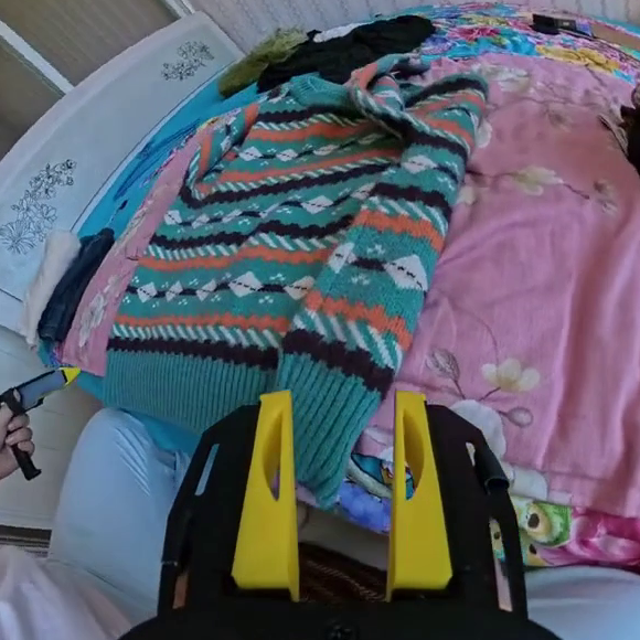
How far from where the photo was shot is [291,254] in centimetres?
36.8

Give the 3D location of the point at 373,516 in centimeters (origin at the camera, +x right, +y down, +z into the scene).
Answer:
(4.9, 18.4, 24.9)

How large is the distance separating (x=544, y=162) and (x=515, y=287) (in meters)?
0.197

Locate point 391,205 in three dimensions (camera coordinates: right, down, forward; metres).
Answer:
(0.071, -0.121, 0.314)

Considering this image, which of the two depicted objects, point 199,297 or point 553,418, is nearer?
point 553,418

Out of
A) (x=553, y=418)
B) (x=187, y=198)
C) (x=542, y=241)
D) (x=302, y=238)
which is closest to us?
(x=553, y=418)

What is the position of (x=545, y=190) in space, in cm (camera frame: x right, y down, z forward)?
(23.5, -15.5, 27.2)

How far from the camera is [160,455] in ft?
1.474

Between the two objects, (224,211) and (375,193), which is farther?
(224,211)

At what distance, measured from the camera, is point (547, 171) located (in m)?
0.284

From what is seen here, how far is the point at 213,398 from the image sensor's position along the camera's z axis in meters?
0.322

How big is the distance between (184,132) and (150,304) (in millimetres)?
990

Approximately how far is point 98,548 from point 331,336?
41.6 cm

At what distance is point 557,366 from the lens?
0.646 ft

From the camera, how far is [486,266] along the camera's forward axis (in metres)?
0.263

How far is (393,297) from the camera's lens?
0.260m

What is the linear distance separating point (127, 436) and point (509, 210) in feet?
2.008

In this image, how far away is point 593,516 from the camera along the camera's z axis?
0.482ft

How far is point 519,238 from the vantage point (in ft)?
0.857

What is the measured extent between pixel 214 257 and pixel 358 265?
0.766 feet

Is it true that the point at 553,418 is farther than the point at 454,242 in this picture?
No

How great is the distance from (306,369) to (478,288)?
0.549 ft

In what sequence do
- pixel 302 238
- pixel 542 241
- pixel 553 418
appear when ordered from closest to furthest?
pixel 553 418
pixel 542 241
pixel 302 238
